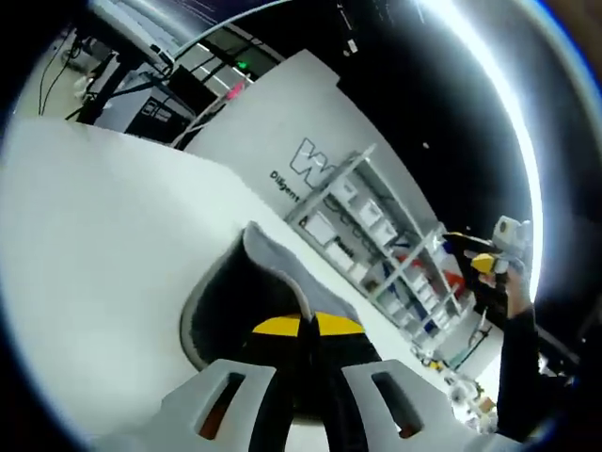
The camera is separated from the spot at pixel x=278, y=111 by 2.34 m.
The camera is separated from the spot at pixel x=249, y=181 by 2.54 m.
The camera is separated from the spot at pixel x=288, y=152 by 2.55 m.
The camera is separated from the spot at pixel x=352, y=146 by 2.66 m.
The camera is separated from the spot at pixel x=387, y=140 by 2.73 m.
The camera is separated from the spot at pixel x=307, y=229 by 2.46 m.
